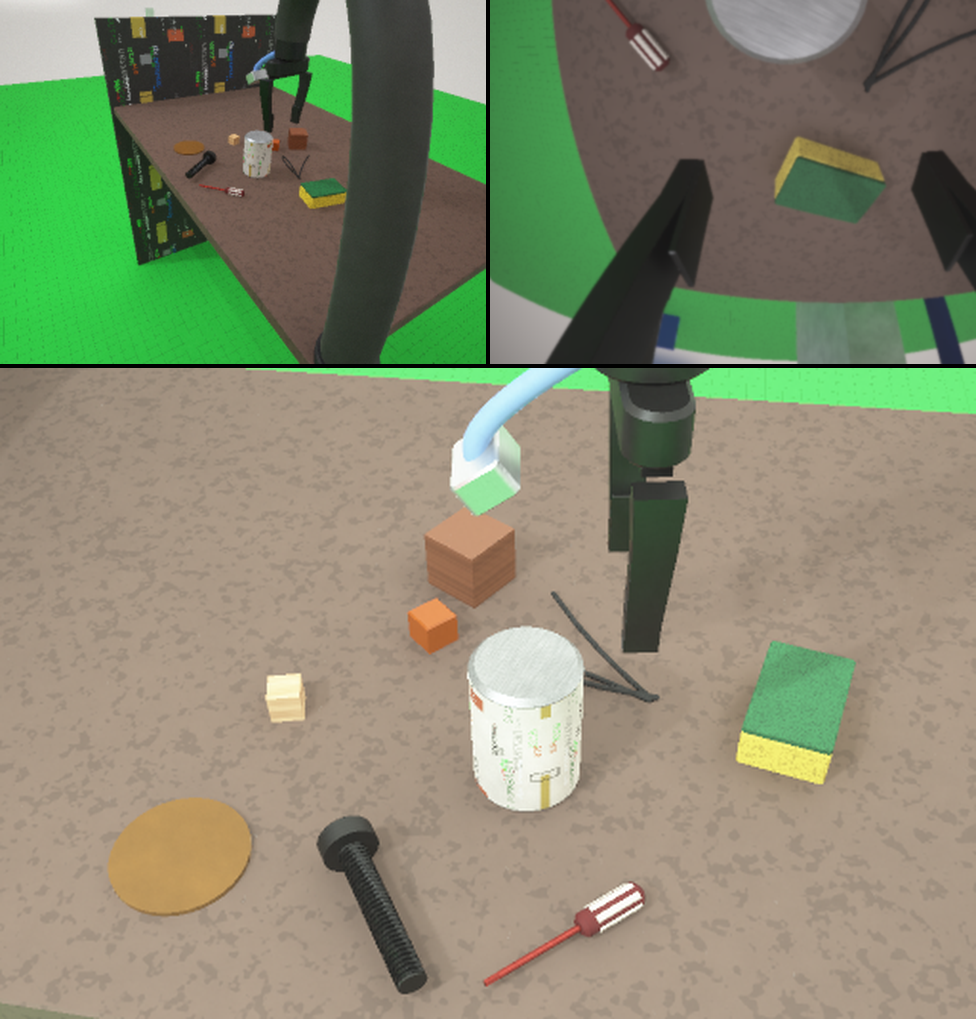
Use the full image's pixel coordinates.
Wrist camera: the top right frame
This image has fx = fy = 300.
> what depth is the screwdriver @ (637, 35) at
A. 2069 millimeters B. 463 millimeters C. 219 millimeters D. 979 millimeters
C
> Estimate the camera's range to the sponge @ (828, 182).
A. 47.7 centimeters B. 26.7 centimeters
B
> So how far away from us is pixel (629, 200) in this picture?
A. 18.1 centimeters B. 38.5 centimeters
B
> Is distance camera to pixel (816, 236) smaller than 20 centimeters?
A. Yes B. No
B
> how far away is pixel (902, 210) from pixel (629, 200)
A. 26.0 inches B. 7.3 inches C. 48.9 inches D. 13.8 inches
D
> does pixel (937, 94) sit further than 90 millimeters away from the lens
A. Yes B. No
A
